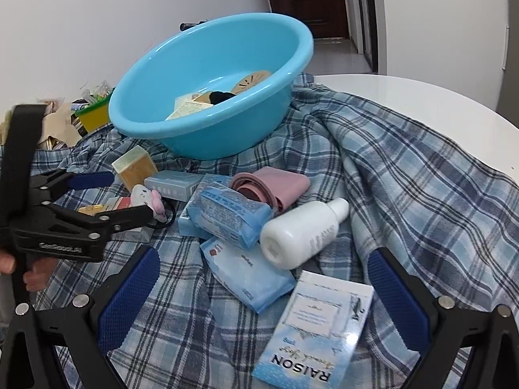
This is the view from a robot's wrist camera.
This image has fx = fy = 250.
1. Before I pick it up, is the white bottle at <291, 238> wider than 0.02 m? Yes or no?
yes
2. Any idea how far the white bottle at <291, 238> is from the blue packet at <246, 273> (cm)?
5 cm or so.
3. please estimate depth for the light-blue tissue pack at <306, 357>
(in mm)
That's 125 mm.
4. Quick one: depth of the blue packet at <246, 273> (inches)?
It's roughly 7 in from the lens.
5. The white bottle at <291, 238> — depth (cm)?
About 17 cm from the camera.
